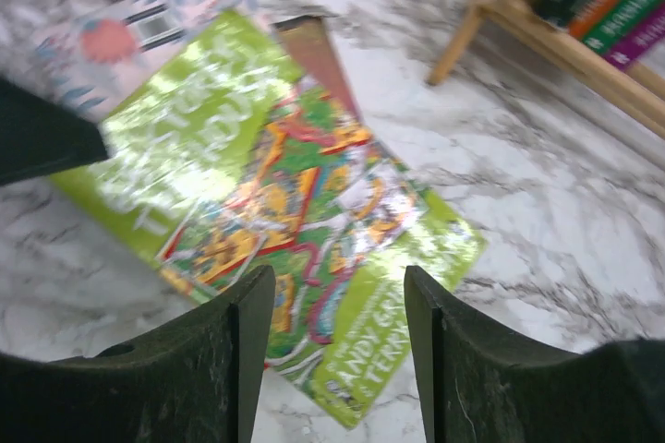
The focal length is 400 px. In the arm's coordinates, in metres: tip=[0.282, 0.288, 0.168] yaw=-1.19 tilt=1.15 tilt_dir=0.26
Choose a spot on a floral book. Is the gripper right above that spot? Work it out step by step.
Floral book: at (247, 180)
Where the gripper would land: (308, 289)
Error right in the picture ≈ -0.035 m
Error up in the picture ≈ 0.056 m
Picture right, in the arm's axes = (cos(yaw), sin(yaw)) = (cos(-1.19), sin(-1.19)) = (0.372, -0.928)
Picture up, in the arm's axes = (-sin(yaw), cos(yaw)) = (0.928, 0.372)
Move = error right × picture right + error up × picture up = -0.035 × (0.372, -0.928) + 0.056 × (0.928, 0.372) = (0.039, 0.053) m
Target = tip + move = (0.282, 0.288) + (0.039, 0.053) = (0.321, 0.341) m
Distance to move = √(0.039² + 0.053²) = 0.066 m
Lined up (within 0.02 m)? 0.066 ≥ 0.02, so no
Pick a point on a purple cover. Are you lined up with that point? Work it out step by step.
Purple cover: at (628, 43)
Where the gripper would land: (308, 289)
Error right in the picture ≈ 0.251 m
Error up in the picture ≈ 0.199 m
Picture right, in the arm's axes = (cos(yaw), sin(yaw)) = (cos(-1.19), sin(-1.19)) = (0.372, -0.928)
Picture up, in the arm's axes = (-sin(yaw), cos(yaw)) = (0.928, 0.372)
Move = error right × picture right + error up × picture up = 0.251 × (0.372, -0.928) + 0.199 × (0.928, 0.372) = (0.278, -0.159) m
Target = tip + move = (0.282, 0.288) + (0.278, -0.159) = (0.560, 0.129) m
Distance to move = √(0.278² + (-0.159)²) = 0.320 m
Lined up (within 0.02 m)? 0.320 ≥ 0.02, so no
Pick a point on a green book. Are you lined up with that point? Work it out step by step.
Green book: at (604, 39)
Where the gripper would land: (308, 289)
Error right in the picture ≈ 0.234 m
Error up in the picture ≈ 0.205 m
Picture right, in the arm's axes = (cos(yaw), sin(yaw)) = (cos(-1.19), sin(-1.19)) = (0.372, -0.928)
Picture up, in the arm's axes = (-sin(yaw), cos(yaw)) = (0.928, 0.372)
Move = error right × picture right + error up × picture up = 0.234 × (0.372, -0.928) + 0.205 × (0.928, 0.372) = (0.277, -0.141) m
Target = tip + move = (0.282, 0.288) + (0.277, -0.141) = (0.559, 0.147) m
Distance to move = √(0.277² + (-0.141)²) = 0.311 m
Lined up (within 0.02 m)? 0.311 ≥ 0.02, so no
